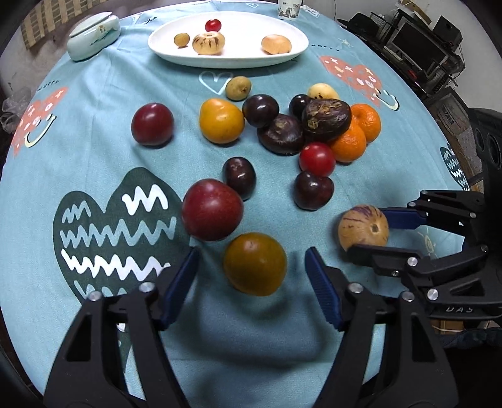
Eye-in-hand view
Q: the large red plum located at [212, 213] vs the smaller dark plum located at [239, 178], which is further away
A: The smaller dark plum is the more distant one.
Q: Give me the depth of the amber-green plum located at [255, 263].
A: The depth is 4 in.
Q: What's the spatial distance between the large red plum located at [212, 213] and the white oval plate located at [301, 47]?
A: 11 in
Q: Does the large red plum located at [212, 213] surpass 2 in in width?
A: No
